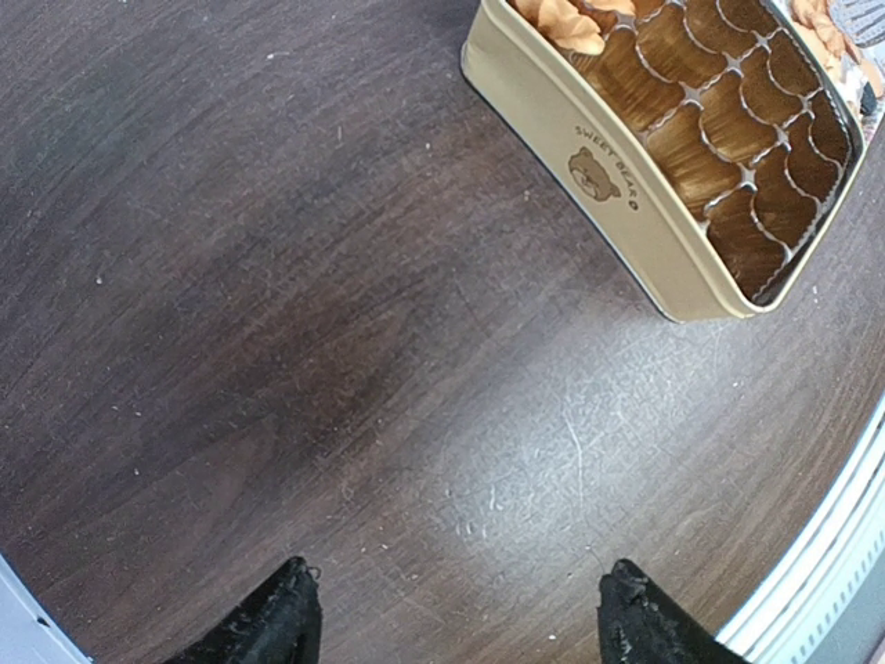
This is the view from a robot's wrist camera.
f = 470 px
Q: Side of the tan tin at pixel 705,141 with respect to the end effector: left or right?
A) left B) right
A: B) right
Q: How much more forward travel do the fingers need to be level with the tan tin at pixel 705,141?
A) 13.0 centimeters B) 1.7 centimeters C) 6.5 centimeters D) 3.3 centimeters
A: A) 13.0 centimeters
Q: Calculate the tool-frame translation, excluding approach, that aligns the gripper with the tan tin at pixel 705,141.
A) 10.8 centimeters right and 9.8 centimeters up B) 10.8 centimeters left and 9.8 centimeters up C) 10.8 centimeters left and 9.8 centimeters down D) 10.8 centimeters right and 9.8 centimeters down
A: A) 10.8 centimeters right and 9.8 centimeters up
